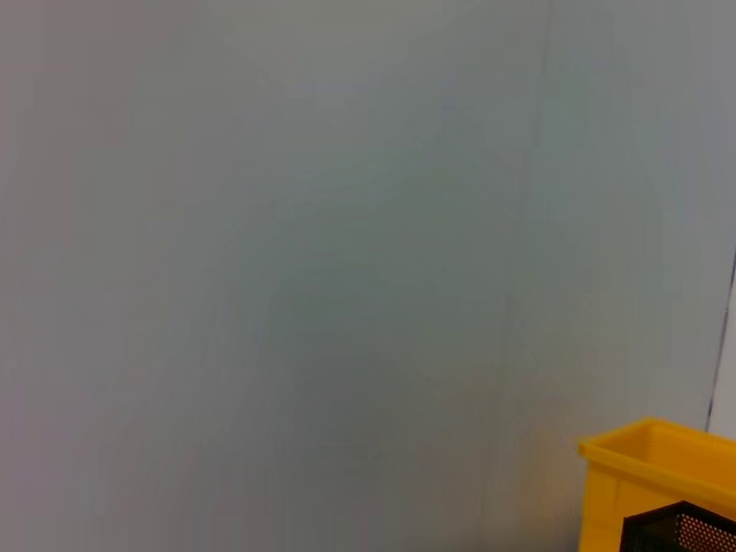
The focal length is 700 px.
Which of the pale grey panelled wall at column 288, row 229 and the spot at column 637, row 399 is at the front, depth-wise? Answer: pale grey panelled wall at column 288, row 229
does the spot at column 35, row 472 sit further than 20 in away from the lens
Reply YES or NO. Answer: NO
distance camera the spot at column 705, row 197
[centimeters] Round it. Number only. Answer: 74
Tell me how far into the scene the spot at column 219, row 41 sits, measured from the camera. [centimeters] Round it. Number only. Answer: 38
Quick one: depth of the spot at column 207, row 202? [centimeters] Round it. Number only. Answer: 40
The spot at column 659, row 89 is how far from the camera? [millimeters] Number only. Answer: 647
